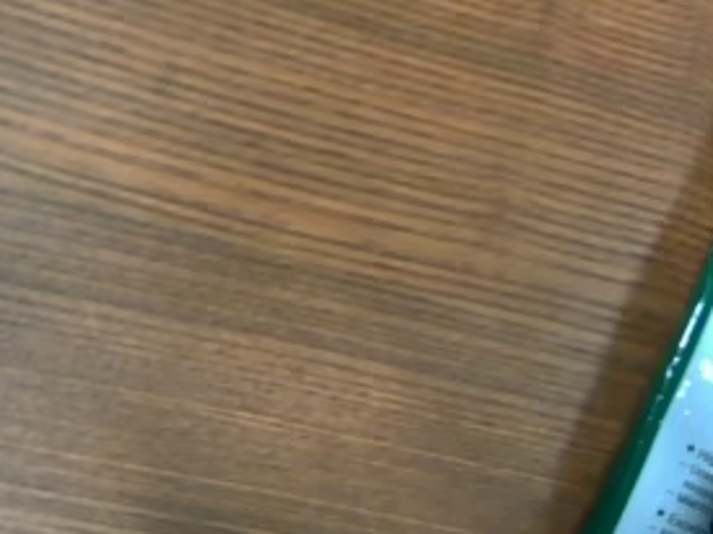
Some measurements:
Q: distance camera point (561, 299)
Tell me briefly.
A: It's about 19.1 cm away.
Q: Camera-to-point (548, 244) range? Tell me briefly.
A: Roughly 19.0 cm from the viewpoint.
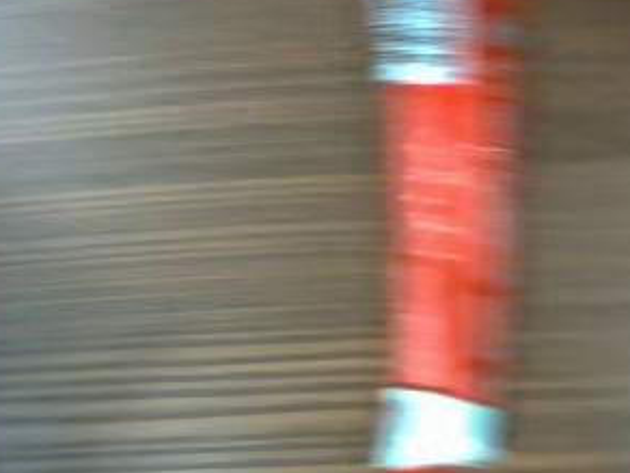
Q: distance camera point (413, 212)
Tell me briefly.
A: It's about 17.7 cm away.
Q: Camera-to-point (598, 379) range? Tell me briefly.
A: Roughly 19.2 cm from the viewpoint.
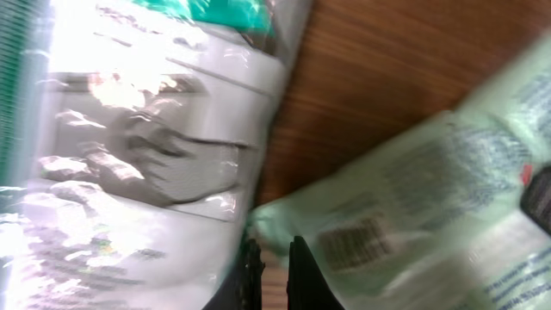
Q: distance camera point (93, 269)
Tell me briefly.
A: It's about 7.6 cm away.
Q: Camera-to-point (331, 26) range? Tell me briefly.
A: Roughly 8.9 cm from the viewpoint.
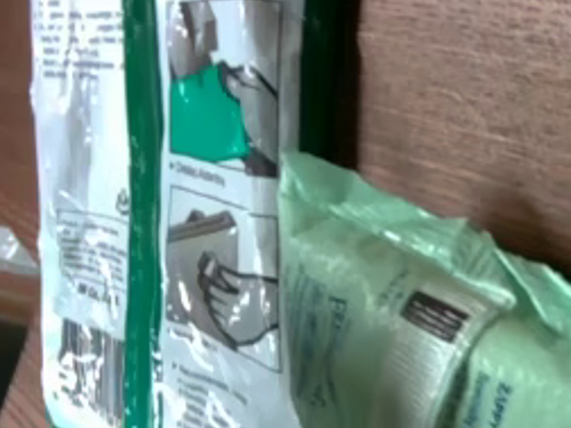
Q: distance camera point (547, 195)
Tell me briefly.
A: It's about 13.5 cm away.
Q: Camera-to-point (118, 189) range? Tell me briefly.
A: Roughly 22.6 cm from the viewpoint.
